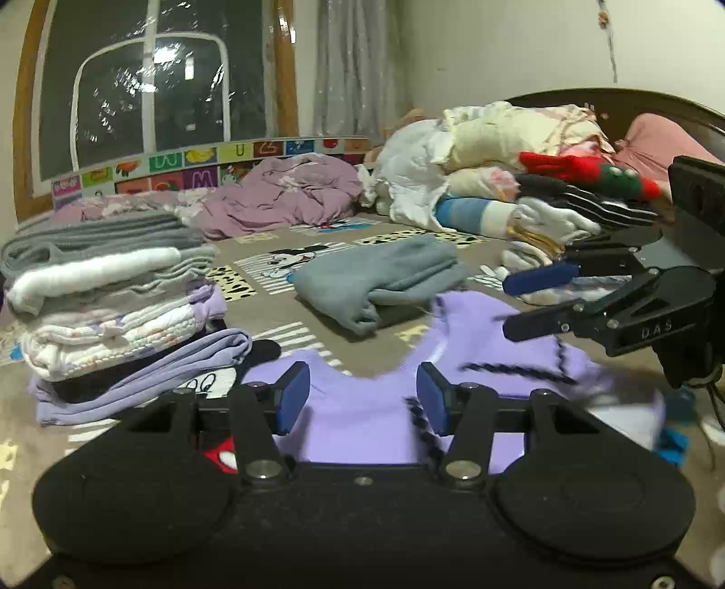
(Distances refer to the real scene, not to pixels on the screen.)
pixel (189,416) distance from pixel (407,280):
36.9 centimeters
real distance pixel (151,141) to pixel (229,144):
39.1 centimeters
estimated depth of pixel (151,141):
122.7 centimeters
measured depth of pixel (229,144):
140.4 centimeters
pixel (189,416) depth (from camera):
7.3 centimeters
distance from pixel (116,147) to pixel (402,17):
182.7 centimeters
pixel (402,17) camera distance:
162.3 centimeters
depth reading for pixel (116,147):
112.8 centimeters
